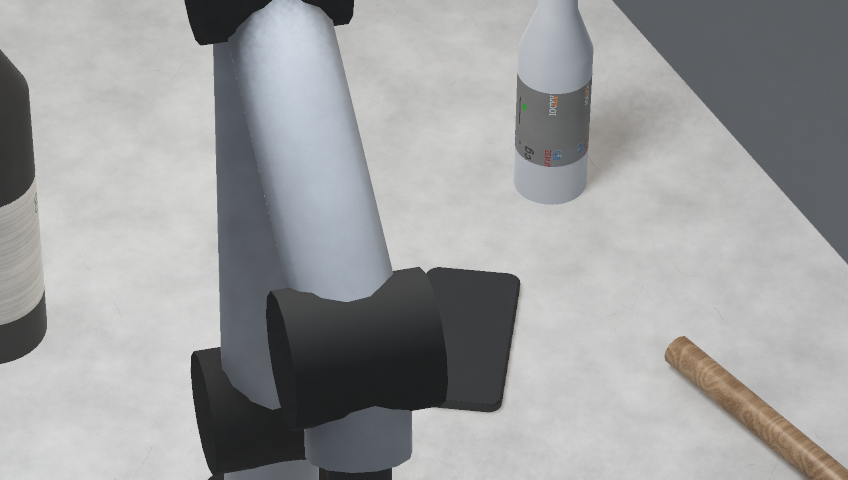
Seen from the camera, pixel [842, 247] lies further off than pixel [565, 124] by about 1.28 m.
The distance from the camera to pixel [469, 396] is 2.68 m.
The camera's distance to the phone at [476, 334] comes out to 2.74 m.
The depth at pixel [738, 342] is 2.75 m.
